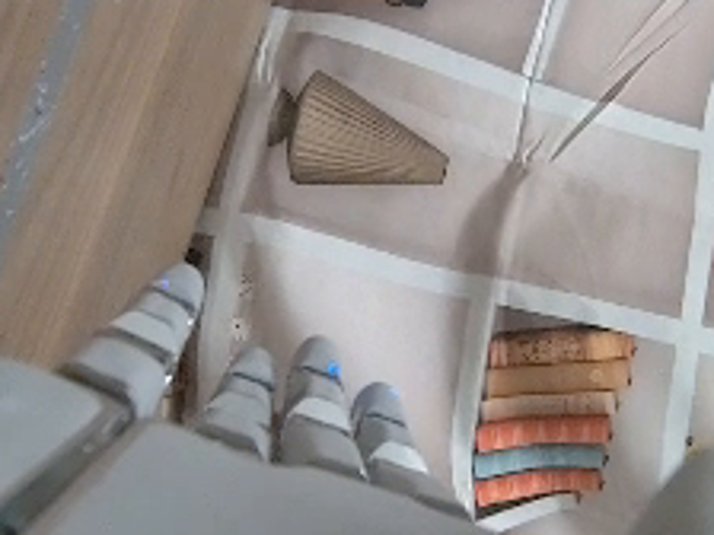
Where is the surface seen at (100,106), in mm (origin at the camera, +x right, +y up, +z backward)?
(-103, 60, -301)

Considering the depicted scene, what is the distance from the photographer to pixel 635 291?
0.52m

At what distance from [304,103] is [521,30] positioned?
0.575 feet

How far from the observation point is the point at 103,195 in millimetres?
331

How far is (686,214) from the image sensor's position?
1.740 ft

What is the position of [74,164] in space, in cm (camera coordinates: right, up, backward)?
(-11.1, 3.8, -29.4)

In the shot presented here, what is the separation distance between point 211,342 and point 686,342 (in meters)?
0.35

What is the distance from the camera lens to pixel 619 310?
515 mm

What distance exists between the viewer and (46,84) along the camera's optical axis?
0.25m

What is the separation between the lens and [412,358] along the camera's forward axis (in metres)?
0.53

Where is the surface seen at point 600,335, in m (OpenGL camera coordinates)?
(0.183, -0.048, -0.513)

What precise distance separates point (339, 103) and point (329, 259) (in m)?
0.11

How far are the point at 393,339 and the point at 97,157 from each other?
0.27 metres

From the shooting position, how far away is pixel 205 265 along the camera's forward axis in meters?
0.52

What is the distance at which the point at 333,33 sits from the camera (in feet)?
1.75

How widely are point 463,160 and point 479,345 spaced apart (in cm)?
13.2

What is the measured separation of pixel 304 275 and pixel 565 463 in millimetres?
235

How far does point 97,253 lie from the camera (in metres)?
0.34
